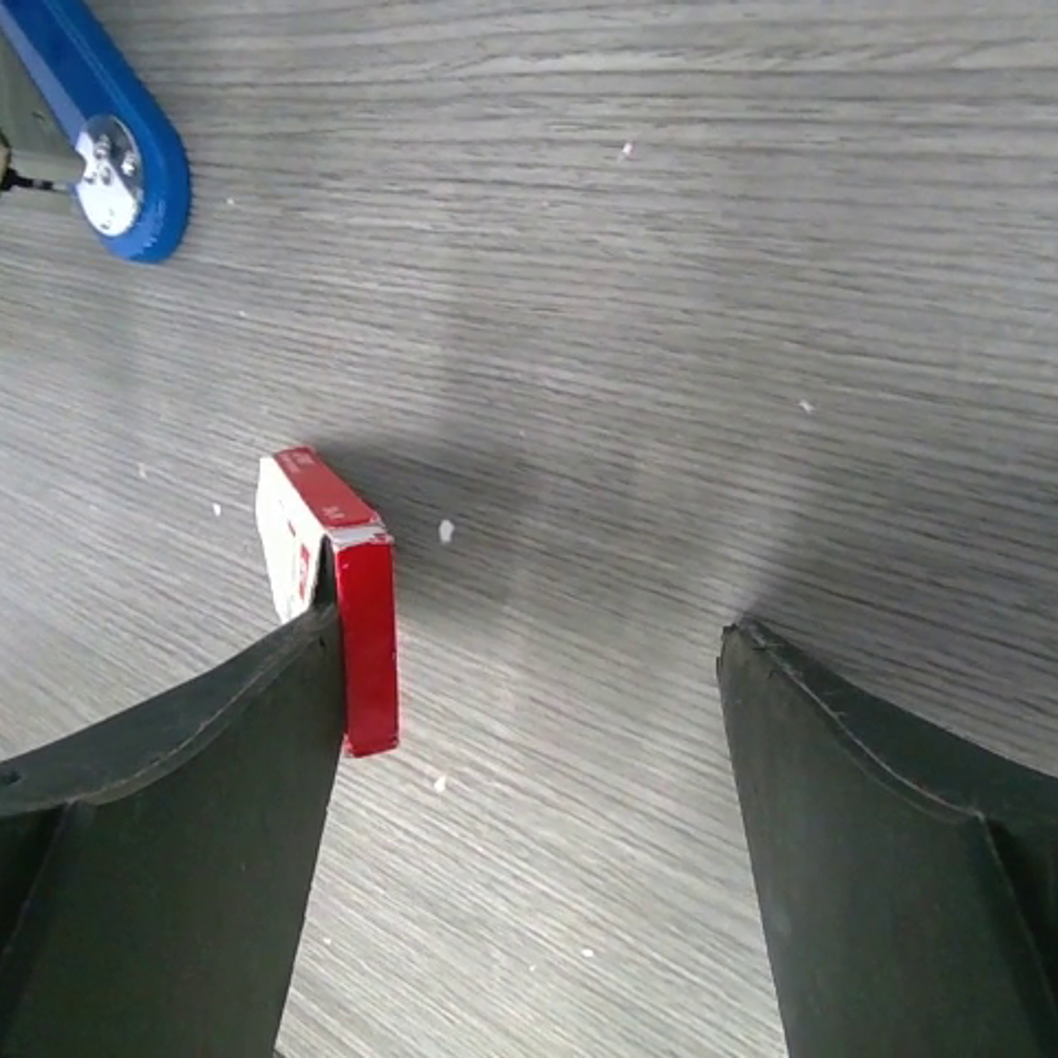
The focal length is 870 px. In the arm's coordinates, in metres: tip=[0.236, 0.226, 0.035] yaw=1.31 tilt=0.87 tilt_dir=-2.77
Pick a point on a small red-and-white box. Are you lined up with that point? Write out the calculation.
Small red-and-white box: pixel (369, 629)
Spot straight below the gripper: (600, 602)
Offset right in the image ≈ -0.019 m
Offset up in the image ≈ 0.002 m
Image right, in the arm's axes = (cos(yaw), sin(yaw)) = (cos(1.31), sin(1.31)) = (0.258, 0.966)
Image up, in the arm's axes = (-sin(yaw), cos(yaw)) = (-0.966, 0.258)
Move = offset right * image right + offset up * image up = -0.019 * (0.258, 0.966) + 0.002 * (-0.966, 0.258) = (-0.007, -0.018) m
New position = tip + move = (0.236, 0.226) + (-0.007, -0.018) = (0.229, 0.208) m
Distance to move = sqrt((-0.007)^2 + (-0.018)^2) = 0.019 m
Lined up (within 0.02 m)? 0.019 < 0.02, so yes
